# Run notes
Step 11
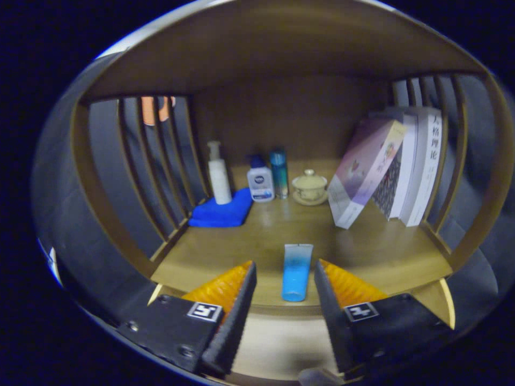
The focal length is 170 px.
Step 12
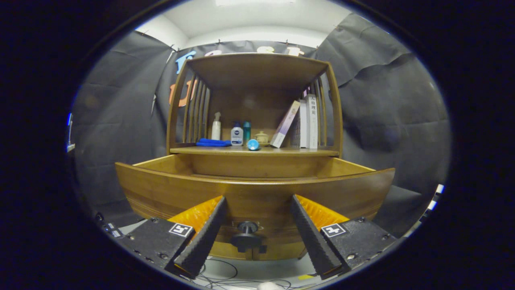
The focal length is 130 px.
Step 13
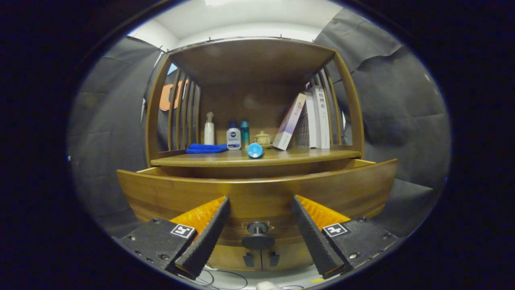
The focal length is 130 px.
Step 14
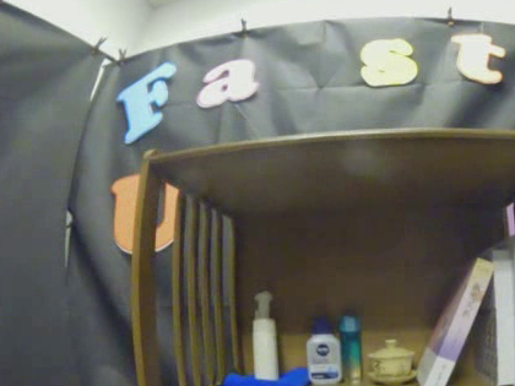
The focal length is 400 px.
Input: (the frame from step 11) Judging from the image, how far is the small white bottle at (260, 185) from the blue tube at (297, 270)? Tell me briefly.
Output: Estimated: 0.265 m.
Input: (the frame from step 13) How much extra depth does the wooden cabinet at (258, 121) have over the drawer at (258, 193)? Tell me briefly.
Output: My estimate is 0.448 m.
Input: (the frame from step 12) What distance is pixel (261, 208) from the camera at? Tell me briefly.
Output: It's roughly 0.139 m from the lens.
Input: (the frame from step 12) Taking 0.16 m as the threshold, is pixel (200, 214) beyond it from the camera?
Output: No
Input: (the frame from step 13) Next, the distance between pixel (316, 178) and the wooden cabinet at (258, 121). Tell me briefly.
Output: approx 0.487 m
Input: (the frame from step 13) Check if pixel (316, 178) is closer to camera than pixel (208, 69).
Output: Yes
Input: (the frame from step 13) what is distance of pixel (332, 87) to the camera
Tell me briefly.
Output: Approximately 0.343 m.
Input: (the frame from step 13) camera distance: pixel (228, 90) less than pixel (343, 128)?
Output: Yes
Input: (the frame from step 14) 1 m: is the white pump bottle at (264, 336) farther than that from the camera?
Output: No
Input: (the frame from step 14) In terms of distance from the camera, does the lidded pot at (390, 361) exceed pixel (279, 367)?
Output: No
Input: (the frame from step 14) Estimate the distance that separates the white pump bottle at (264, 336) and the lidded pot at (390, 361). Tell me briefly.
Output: Somewhere around 0.236 m.
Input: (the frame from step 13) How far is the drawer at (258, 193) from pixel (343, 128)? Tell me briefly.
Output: approx 1.041 m
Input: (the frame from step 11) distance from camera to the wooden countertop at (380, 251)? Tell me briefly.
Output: The camera is 0.212 m from the wooden countertop at (380, 251).
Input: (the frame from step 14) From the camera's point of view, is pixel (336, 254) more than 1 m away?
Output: No
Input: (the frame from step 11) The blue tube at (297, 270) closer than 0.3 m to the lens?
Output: Yes
